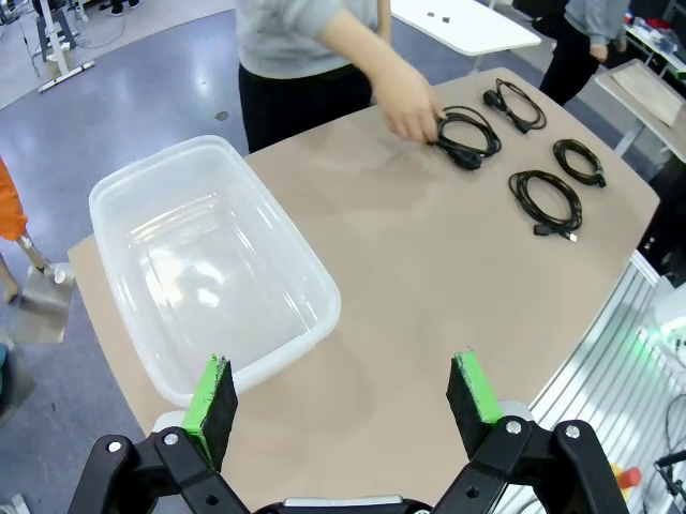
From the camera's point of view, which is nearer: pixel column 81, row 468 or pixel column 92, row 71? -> Pixel column 81, row 468.
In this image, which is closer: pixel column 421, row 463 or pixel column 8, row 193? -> Pixel column 421, row 463.
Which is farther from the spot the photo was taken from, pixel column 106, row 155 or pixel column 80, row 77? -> Pixel column 80, row 77.
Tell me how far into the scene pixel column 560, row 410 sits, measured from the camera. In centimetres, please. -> 61.4 cm.
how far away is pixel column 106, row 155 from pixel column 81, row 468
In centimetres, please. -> 157.7 cm.
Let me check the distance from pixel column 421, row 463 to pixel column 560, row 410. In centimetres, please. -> 37.0 cm.
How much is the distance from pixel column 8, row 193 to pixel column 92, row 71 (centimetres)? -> 183.9 cm.
